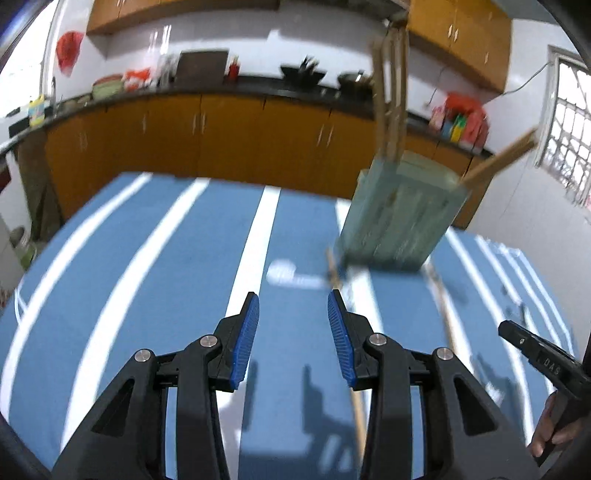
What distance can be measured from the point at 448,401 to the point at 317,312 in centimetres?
18.8

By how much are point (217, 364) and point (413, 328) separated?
23.4 cm

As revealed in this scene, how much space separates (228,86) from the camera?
1.08 m

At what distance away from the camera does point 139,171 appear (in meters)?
1.29

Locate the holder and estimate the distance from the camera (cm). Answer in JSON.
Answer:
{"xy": [401, 211], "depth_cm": 22.7}

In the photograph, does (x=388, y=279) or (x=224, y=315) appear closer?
(x=224, y=315)

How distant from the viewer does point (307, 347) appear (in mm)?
193

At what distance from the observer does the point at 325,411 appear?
0.15 m

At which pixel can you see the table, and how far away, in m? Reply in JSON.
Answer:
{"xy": [148, 259], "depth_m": 0.232}

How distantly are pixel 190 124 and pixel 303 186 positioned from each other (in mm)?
823

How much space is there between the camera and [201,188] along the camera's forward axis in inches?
14.52

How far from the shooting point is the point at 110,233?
244 mm

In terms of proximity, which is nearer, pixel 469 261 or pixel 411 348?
pixel 411 348

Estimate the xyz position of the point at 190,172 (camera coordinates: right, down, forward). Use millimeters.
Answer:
(-685, -442, 1344)

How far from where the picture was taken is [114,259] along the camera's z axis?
21.6 cm

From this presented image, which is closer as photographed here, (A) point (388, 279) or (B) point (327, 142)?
(A) point (388, 279)

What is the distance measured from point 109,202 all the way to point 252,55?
167.3 cm

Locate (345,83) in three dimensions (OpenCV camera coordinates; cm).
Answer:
(33.6, -104.3, 123.7)

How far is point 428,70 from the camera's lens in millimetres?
1314
